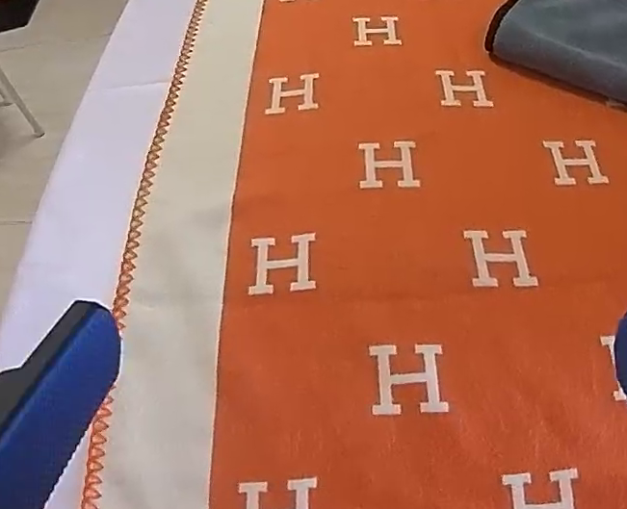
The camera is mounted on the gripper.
Operator: Between the orange runner located at x=442, y=220 and the long table located at x=95, y=163, which is at greater depth?
Robot: The long table
Operator: Using depth, how far is the long table located at x=95, y=163 from the orange runner located at x=442, y=220? Roughly is fine.
Robot: Roughly 29 cm
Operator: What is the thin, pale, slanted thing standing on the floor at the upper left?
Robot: A furniture leg
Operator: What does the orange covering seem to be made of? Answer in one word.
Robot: Fabric
Operator: How much distance separates the camera from the spot at pixel x=316, y=405? Roughly is fine.
Robot: Roughly 35 cm
Operator: Quick one: the spot at pixel x=379, y=401 or the spot at pixel x=97, y=294, which is farther out from the camera?
Robot: The spot at pixel x=97, y=294
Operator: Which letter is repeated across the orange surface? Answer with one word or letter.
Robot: H
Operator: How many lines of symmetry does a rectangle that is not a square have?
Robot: It has two lines of symmetry.
